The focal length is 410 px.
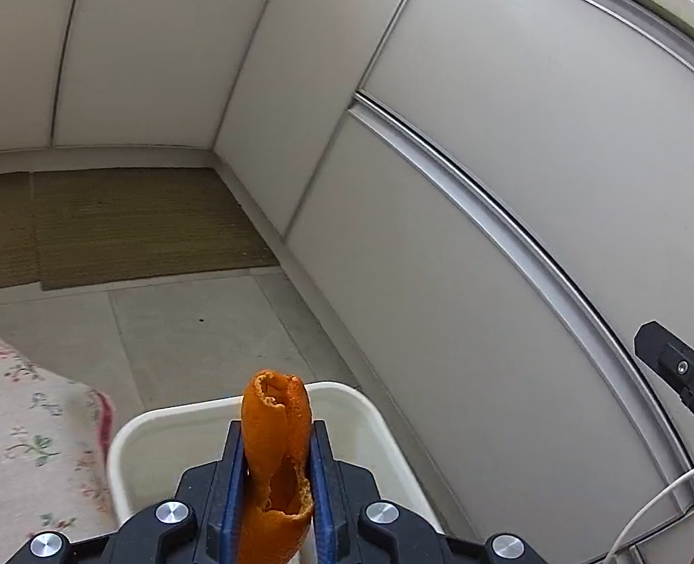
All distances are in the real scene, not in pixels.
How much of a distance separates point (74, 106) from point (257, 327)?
2.005 feet

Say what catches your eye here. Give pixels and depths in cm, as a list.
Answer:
- grey tiled floor (201,332): 64.9 cm
- white waste bin (147,432): 23.8 cm

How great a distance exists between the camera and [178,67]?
758 millimetres

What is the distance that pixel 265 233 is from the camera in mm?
905

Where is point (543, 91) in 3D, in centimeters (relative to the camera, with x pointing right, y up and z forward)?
(23.7, 22.6, 40.8)

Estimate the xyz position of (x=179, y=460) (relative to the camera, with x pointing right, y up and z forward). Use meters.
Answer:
(-0.125, -0.134, 0.271)

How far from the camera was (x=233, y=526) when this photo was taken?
66 mm

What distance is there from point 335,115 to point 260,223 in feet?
1.153

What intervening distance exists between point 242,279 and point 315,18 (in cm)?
53.6

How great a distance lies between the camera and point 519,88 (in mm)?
428

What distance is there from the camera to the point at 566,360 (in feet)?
1.364

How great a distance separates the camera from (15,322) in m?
0.479

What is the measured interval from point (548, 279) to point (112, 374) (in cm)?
58.9

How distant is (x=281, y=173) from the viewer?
2.538 ft

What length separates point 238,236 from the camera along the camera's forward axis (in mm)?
885

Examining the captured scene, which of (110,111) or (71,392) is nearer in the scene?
(71,392)

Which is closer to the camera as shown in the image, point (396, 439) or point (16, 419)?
point (16, 419)

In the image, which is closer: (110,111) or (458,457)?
(458,457)
